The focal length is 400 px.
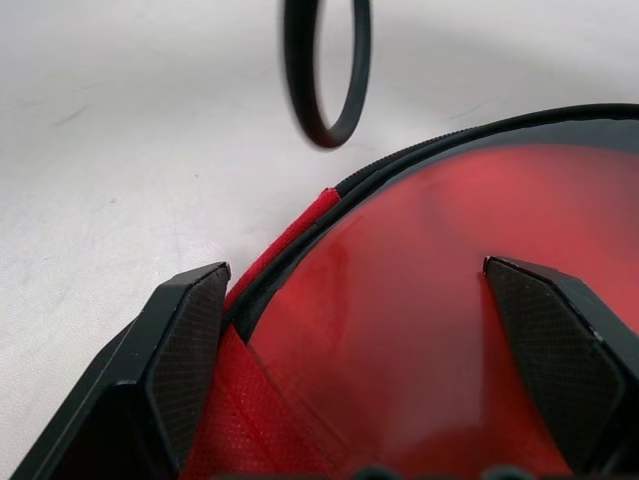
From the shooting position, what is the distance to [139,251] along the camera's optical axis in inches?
5.28

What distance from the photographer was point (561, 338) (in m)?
0.07

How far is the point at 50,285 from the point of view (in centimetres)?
12.8

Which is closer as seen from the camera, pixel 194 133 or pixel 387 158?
pixel 387 158

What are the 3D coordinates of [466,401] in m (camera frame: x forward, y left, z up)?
(0.087, -0.033, -0.036)

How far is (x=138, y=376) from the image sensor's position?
5.8 centimetres

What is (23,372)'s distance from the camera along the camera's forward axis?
0.11m

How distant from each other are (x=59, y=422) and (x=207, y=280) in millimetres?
36

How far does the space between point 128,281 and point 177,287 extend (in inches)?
2.40

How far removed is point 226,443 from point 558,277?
0.244ft

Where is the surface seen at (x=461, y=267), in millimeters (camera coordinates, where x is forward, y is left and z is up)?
(104, -39, -7)

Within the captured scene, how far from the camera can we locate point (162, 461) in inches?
2.51

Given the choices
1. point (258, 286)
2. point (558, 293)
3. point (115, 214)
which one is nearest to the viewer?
point (558, 293)

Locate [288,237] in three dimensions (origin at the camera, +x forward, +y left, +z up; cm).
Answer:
(10.9, 0.8, 0.1)

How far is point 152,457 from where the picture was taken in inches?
2.48

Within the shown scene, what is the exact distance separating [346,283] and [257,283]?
2.3 centimetres

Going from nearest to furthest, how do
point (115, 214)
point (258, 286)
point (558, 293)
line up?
point (558, 293) < point (258, 286) < point (115, 214)

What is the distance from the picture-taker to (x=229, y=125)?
16.5 cm

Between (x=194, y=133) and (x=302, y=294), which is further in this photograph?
(x=194, y=133)

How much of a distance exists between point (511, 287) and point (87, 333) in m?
0.12

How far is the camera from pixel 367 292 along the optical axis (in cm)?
10.0

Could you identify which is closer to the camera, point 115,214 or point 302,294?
point 302,294

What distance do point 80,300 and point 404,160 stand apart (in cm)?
11.0
